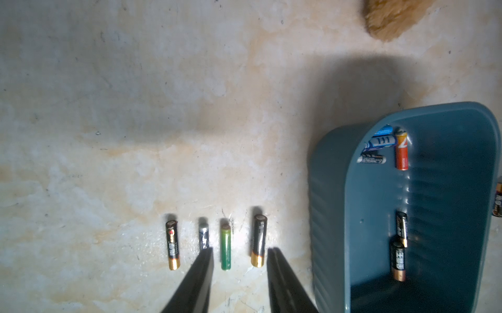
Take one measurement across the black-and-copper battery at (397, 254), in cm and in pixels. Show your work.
Real size ≈ 5.1 cm
Opposite edges: (397, 241), (398, 280)
Size in the image = √((398 - 397)² + (280 - 241)²) = 39 px
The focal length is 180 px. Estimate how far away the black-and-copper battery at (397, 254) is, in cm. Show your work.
Depth = focal length × real size / size in the image = 180 × 5.1 / 39 = 23.5 cm
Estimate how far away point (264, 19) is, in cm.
16.0
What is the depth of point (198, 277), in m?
0.066
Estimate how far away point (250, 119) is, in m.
0.170
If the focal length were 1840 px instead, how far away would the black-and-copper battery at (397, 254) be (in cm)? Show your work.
Depth = focal length × real size / size in the image = 1840 × 5.1 / 39 = 240.6 cm
